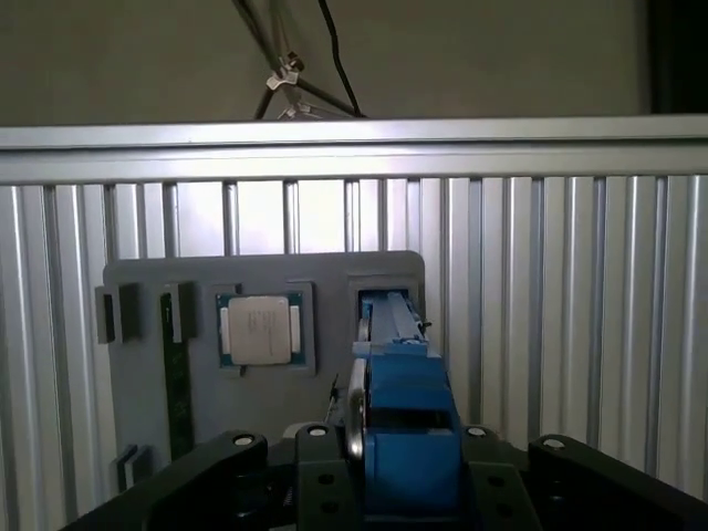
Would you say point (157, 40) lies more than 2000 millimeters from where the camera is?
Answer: no
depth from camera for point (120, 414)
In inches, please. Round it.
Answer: Close to 11 inches.
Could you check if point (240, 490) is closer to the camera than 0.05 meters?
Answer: no
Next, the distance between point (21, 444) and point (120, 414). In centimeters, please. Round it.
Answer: Looks like 8 centimeters.
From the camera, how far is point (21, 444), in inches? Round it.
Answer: Its depth is about 12 inches.
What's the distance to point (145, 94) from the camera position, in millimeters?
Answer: 1091 millimeters, roughly.
